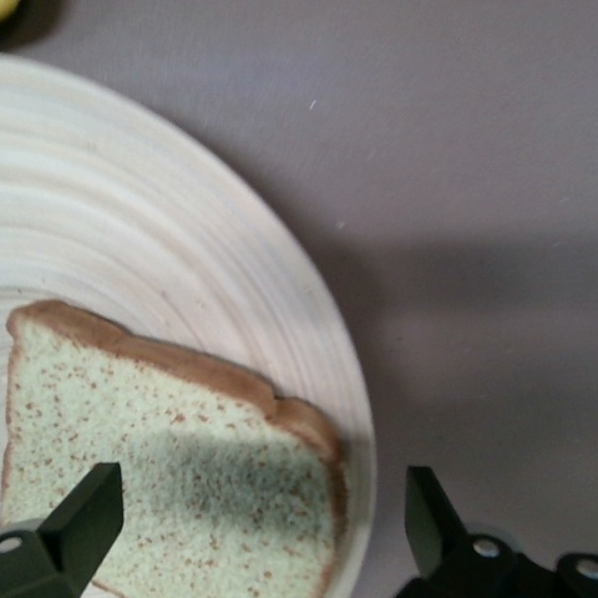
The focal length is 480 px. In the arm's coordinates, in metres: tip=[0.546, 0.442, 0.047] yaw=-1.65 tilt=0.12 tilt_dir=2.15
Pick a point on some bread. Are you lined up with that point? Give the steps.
Bread: at (234, 467)
Where the gripper would land: (270, 468)
Error right in the image ≈ -0.013 m
Error up in the image ≈ -0.002 m
Image right, in the arm's axes = (cos(yaw), sin(yaw)) = (cos(-1.65), sin(-1.65)) = (-0.079, -0.997)
Image up, in the arm's axes = (-sin(yaw), cos(yaw)) = (0.997, -0.079)
Move = error right × image right + error up × image up = -0.013 × (-0.079, -0.997) + (-0.002) × (0.997, -0.079) = (-0.001, 0.013) m
New position = tip + move = (0.546, 0.442) + (-0.001, 0.013) = (0.545, 0.455) m
Distance to move = √((-0.001)² + 0.013²) = 0.013 m
Lined up (within 0.02 m)? 0.013 < 0.02, so yes
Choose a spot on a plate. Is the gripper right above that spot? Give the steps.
Plate: at (45, 187)
Where the gripper would land: (270, 468)
Error right in the image ≈ -0.083 m
Error up in the image ≈ 0.099 m
Image right, in the arm's axes = (cos(yaw), sin(yaw)) = (cos(-1.65), sin(-1.65)) = (-0.079, -0.997)
Image up, in the arm's axes = (-sin(yaw), cos(yaw)) = (0.997, -0.079)
Move = error right × image right + error up × image up = -0.083 × (-0.079, -0.997) + 0.099 × (0.997, -0.079) = (0.105, 0.075) m
New position = tip + move = (0.546, 0.442) + (0.105, 0.075) = (0.651, 0.517) m
Distance to move = √(0.105² + 0.075²) = 0.129 m
Lined up (within 0.02 m)? 0.129 ≥ 0.02, so no
